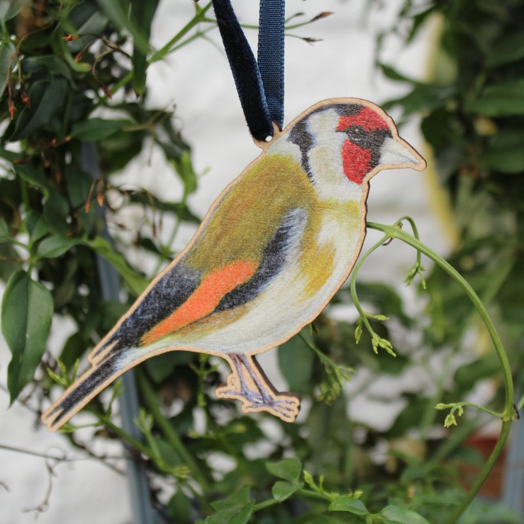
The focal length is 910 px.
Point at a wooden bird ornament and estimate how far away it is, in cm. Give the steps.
Position in the image: (259, 258)
Edge pixels: (55, 428), (388, 116)
Size in the image = √((388 − 55)² + (428 − 116)²) = 456 px
Real size ≈ 10.5 cm
Depth = focal length × real size / size in the image = 910 × 10.5 / 456 = 21.0 cm
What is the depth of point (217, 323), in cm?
21.1
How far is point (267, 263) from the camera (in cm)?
21.1
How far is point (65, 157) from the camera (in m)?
0.251
